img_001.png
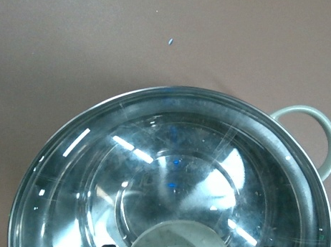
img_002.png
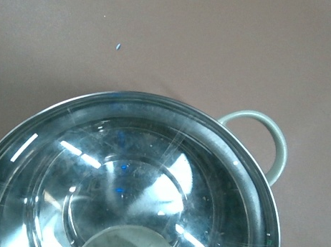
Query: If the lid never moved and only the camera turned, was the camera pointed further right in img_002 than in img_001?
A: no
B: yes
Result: B
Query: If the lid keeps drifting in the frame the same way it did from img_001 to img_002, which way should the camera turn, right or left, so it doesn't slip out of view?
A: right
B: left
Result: B
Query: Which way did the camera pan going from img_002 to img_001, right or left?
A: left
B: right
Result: A
